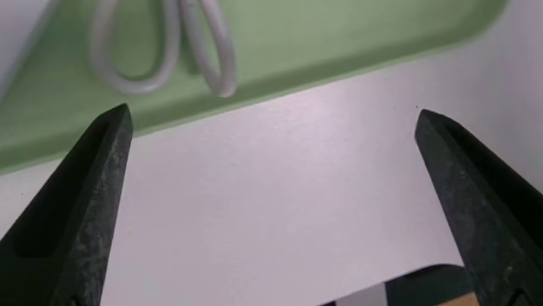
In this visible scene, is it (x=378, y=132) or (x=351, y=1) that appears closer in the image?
(x=351, y=1)

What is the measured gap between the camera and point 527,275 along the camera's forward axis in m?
0.079

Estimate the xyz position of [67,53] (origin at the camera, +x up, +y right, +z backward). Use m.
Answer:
(0.042, -0.087, -0.180)

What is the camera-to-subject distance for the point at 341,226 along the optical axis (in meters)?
0.261

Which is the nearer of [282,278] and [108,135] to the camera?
[108,135]

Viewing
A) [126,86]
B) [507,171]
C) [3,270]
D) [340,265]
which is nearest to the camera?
[3,270]

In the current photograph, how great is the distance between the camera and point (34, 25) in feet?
0.491

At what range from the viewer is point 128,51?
188 millimetres

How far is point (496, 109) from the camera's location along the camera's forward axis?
26.7cm

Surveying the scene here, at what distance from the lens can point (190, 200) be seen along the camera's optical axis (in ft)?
0.737

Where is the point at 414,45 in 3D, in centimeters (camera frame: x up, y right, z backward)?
(5.6, 7.3, -23.1)

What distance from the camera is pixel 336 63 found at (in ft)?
0.725

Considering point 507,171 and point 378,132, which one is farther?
point 378,132

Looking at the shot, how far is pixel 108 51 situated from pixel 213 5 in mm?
57

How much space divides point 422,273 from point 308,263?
0.210 m

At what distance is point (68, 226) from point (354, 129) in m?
0.184

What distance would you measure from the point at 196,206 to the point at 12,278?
0.159 meters

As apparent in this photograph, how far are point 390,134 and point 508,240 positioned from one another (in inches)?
6.62

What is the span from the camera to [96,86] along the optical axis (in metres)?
0.188

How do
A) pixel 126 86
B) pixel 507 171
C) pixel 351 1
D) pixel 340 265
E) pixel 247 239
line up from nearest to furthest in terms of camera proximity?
pixel 507 171 → pixel 126 86 → pixel 351 1 → pixel 247 239 → pixel 340 265

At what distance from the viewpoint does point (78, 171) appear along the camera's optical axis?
0.303 feet

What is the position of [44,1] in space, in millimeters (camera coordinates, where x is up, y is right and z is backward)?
(53, -80, -148)

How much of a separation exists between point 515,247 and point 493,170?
0.074 ft
